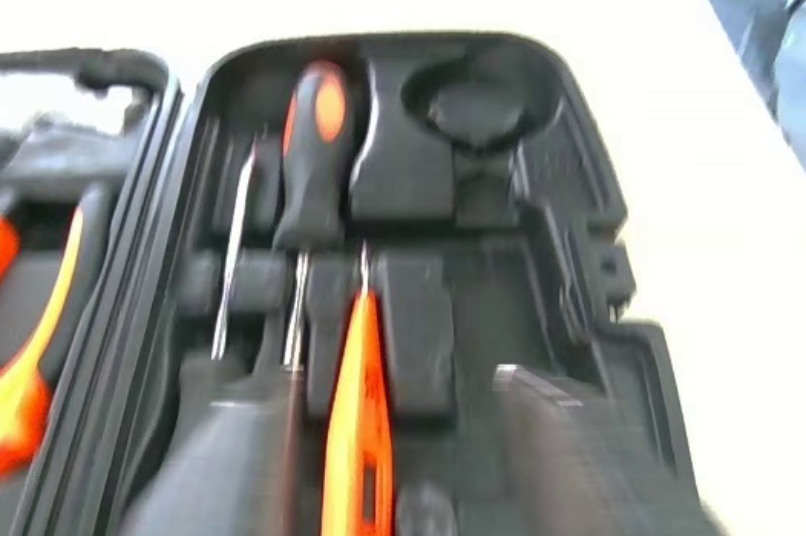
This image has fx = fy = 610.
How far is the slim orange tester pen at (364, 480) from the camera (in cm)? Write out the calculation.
Actual size ≈ 1.7 cm
Endpoints: (324, 480), (393, 481)
Size in the image = sqrt((393 - 324)^2 + (481 - 480)^2) = 69 px
Depth = focal length * actual size / size in the image = 610 * 1.7 / 69 = 15.0 cm
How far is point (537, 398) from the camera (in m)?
0.085
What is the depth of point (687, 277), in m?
0.205
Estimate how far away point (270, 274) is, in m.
0.180
